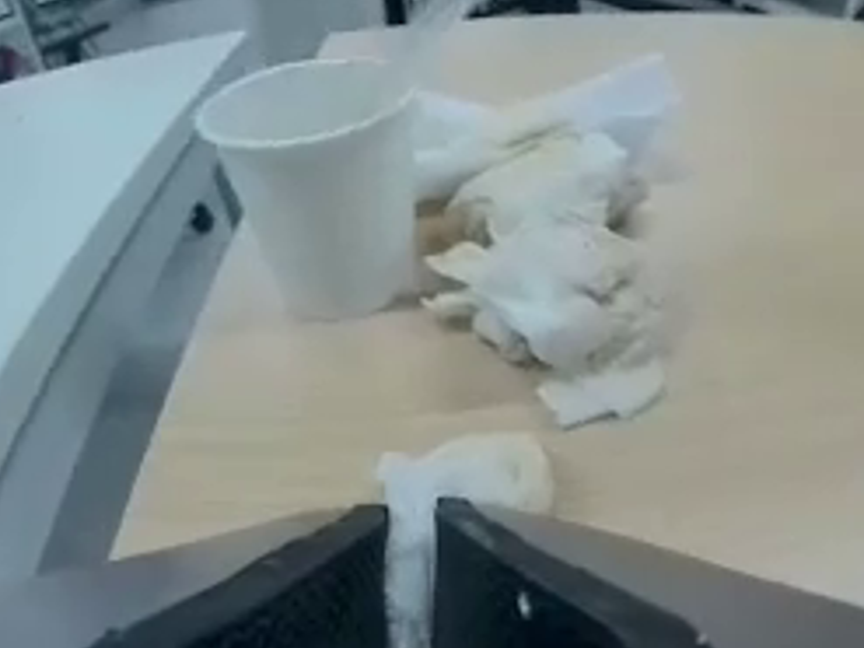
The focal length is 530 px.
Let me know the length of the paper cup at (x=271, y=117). Roughly 89 mm.
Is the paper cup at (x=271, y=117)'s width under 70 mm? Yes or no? Yes.
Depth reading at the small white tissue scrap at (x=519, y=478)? Looks like 122 mm.
